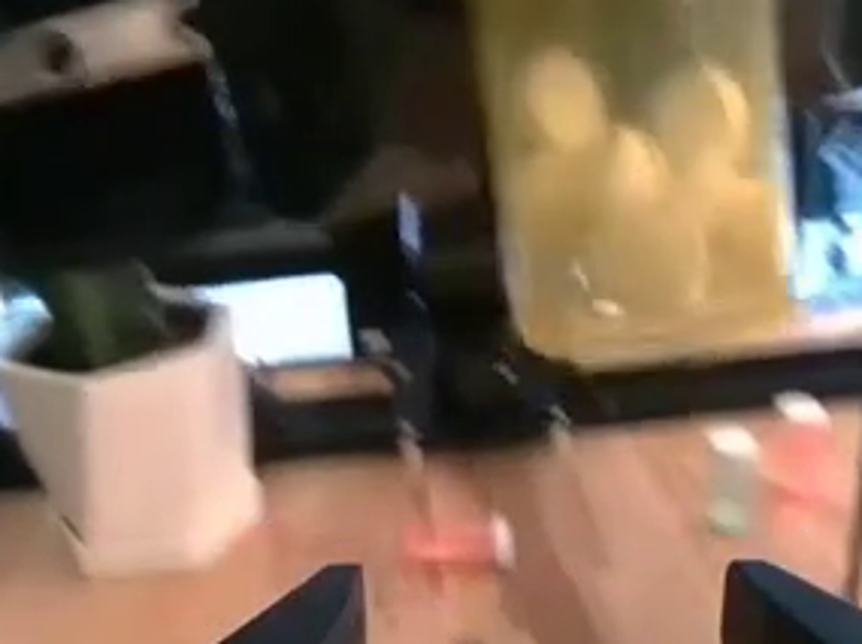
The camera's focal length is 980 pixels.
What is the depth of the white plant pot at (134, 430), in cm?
57.2
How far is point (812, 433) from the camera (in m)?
0.610
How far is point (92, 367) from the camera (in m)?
0.557
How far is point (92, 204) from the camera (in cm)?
15.9
